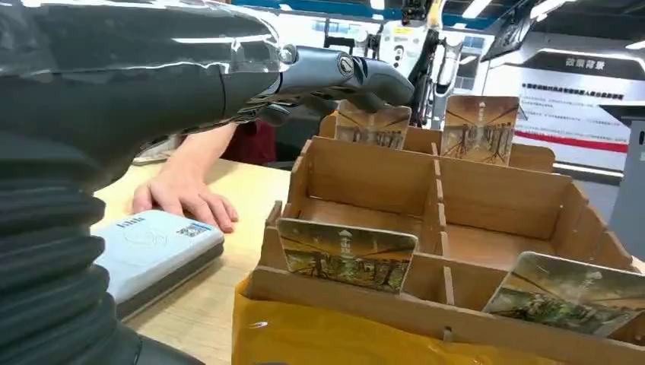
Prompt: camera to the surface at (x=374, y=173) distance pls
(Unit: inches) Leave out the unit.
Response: 10.4

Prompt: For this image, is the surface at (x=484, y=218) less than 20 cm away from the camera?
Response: No

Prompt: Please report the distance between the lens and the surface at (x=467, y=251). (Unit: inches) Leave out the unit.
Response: 9.3

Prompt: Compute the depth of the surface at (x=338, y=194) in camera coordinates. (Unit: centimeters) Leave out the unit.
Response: 27.8

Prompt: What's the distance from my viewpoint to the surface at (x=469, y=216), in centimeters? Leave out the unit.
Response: 25.8

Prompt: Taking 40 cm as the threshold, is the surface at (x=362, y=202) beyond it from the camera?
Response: No

